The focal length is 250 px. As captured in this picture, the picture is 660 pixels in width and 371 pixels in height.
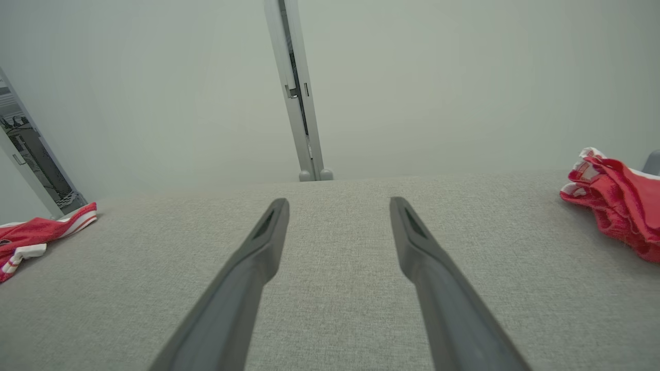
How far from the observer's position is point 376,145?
74.4cm

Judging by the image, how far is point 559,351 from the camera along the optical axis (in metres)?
0.17

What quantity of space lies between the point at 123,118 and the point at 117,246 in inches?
26.49

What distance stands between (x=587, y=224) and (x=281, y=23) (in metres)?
0.70

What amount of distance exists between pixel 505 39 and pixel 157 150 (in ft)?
3.48

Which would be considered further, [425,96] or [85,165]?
[85,165]

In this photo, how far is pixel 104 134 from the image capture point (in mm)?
862

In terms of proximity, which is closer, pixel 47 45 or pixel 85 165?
pixel 47 45

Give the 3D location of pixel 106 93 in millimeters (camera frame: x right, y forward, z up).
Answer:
(-708, 788, 291)

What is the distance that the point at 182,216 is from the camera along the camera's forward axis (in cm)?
40.3

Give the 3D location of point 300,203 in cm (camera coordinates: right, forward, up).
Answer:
(-4.4, 39.0, -2.9)

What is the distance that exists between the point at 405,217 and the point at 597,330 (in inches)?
8.26

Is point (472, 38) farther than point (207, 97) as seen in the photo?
No

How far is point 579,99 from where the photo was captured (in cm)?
61.0

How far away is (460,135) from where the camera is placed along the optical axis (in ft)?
2.27

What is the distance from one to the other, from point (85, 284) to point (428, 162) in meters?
0.76

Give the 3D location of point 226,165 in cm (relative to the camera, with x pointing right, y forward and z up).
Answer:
(-34.2, 85.3, 6.4)

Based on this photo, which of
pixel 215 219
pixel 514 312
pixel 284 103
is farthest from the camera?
pixel 284 103

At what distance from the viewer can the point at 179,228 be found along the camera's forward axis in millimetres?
371

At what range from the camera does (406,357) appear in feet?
0.59

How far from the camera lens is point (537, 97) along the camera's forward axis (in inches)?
24.47

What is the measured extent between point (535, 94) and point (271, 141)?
2.354ft

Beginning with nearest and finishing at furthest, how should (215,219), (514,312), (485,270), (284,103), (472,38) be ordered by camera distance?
(514,312) < (485,270) < (215,219) < (472,38) < (284,103)
